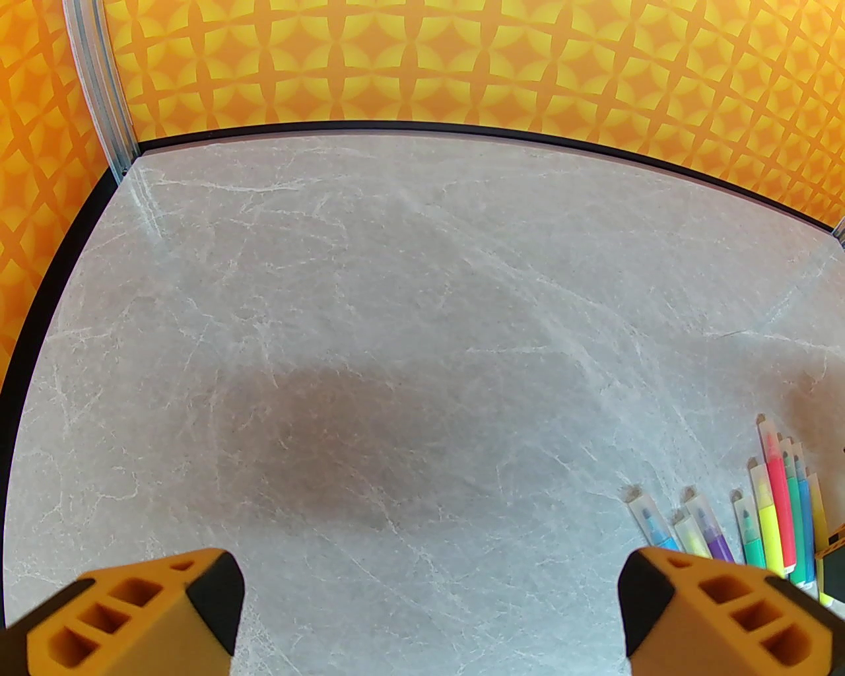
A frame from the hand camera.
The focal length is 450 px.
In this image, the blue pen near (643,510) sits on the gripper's right.
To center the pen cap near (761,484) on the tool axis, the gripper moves 28.0cm to the right and 12.5cm down.
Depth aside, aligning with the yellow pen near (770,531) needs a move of 27.4cm to the right and 14.1cm down.
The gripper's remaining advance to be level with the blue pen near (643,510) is 10.7cm.
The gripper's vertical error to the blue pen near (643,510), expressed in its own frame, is 12.0cm down.
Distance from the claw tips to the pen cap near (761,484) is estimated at 32.5cm.
